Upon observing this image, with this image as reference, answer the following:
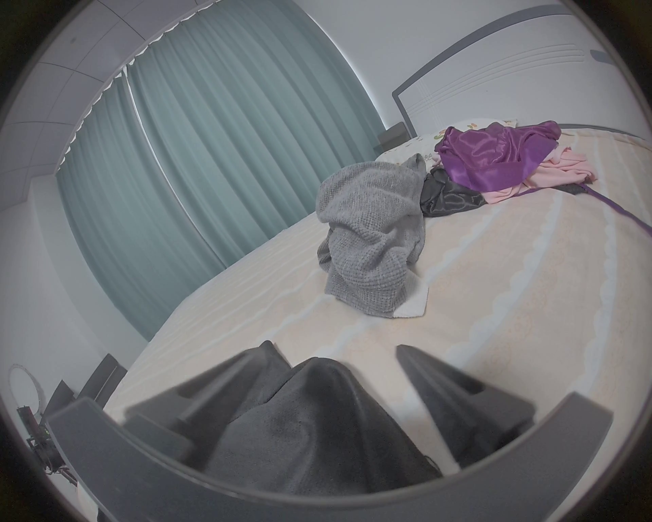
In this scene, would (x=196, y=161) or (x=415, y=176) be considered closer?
(x=415, y=176)

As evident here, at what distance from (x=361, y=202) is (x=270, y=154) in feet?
4.12

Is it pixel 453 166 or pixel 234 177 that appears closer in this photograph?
pixel 453 166

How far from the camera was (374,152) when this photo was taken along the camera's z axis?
1.31 m

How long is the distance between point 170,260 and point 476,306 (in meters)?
1.83

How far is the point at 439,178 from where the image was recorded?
246 mm

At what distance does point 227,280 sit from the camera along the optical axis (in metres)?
0.69

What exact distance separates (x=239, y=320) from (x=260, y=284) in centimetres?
11.4

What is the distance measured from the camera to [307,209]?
51.85 inches

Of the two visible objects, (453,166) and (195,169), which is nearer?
(453,166)

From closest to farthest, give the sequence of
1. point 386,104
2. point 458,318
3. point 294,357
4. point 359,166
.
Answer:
1. point 458,318
2. point 294,357
3. point 359,166
4. point 386,104

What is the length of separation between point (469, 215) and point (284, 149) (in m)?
1.29

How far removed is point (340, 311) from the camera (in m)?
0.18

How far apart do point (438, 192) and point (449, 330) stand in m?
0.23

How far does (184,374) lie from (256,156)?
1.33 metres

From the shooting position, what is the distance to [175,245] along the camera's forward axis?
1.19 metres

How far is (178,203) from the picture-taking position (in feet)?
3.58

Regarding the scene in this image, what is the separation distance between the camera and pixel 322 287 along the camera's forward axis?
24.0 centimetres

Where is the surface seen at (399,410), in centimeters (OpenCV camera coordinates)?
(4.3, 8.7, 7.9)

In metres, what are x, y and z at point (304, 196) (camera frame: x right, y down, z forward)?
(-0.162, -0.490, 1.276)

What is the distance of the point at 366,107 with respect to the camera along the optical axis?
3.696ft

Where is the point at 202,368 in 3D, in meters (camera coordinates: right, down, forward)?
(-0.191, 0.166, 0.211)

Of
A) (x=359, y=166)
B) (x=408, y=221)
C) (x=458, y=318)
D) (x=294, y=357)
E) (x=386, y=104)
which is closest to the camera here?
(x=458, y=318)
